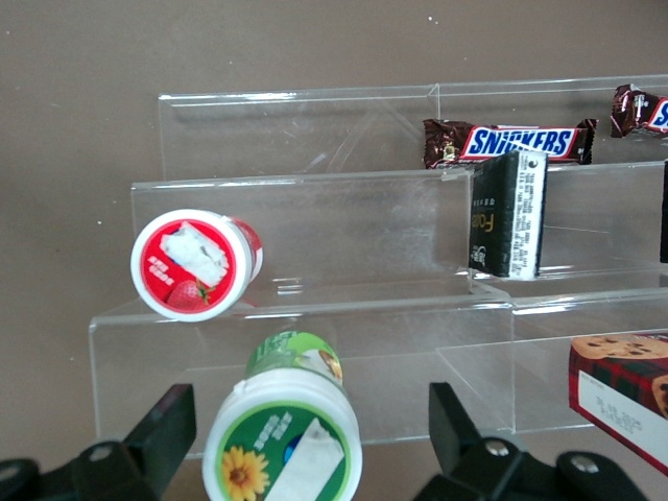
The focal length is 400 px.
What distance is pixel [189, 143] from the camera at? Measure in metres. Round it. around 0.35 metres
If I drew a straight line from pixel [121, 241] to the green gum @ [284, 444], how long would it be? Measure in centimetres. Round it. around 29 centimetres
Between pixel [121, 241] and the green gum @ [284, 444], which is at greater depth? pixel [121, 241]
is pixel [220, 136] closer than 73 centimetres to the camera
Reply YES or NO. YES
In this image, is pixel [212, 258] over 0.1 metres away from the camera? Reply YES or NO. YES
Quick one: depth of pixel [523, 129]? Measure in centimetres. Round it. around 32 centimetres
